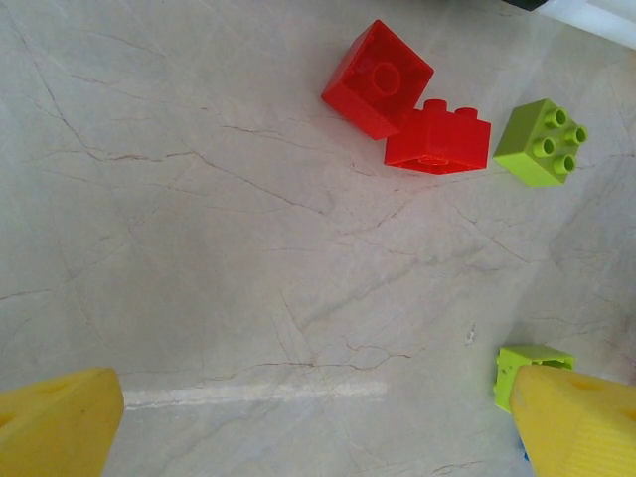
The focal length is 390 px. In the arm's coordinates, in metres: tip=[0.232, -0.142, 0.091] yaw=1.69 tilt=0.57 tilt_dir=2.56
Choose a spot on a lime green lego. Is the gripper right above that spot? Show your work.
Lime green lego: at (540, 143)
Going straight down, the gripper lands at: (245, 320)
Error right in the picture ≈ 0.134 m
Error up in the picture ≈ 0.077 m
Picture right, in the arm's axes = (cos(yaw), sin(yaw)) = (cos(1.69), sin(1.69)) = (-0.119, 0.993)
Picture up, in the arm's axes = (-sin(yaw), cos(yaw)) = (-0.993, -0.119)
Move = error right · picture right + error up · picture up = 0.134 · (-0.119, 0.993) + 0.077 · (-0.993, -0.119) = (-0.092, 0.124) m
New position = tip + move = (0.232, -0.142) + (-0.092, 0.124) = (0.140, -0.018) m
Length of the move = √((-0.092)² + 0.124²) = 0.154 m
Lined up (within 0.02 m)? 0.154 ≥ 0.02, so no
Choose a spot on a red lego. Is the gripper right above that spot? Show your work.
Red lego: at (376, 86)
Going straight down, the gripper lands at: (245, 320)
Error right in the picture ≈ 0.046 m
Error up in the picture ≈ 0.092 m
Picture right, in the arm's axes = (cos(yaw), sin(yaw)) = (cos(1.69), sin(1.69)) = (-0.119, 0.993)
Picture up, in the arm's axes = (-sin(yaw), cos(yaw)) = (-0.993, -0.119)
Move = error right · picture right + error up · picture up = 0.046 · (-0.119, 0.993) + 0.092 · (-0.993, -0.119) = (-0.097, 0.035) m
New position = tip + move = (0.232, -0.142) + (-0.097, 0.035) = (0.135, -0.107) m
Length of the move = √((-0.097)² + 0.035²) = 0.103 m
Lined up (within 0.02 m)? 0.103 ≥ 0.02, so no
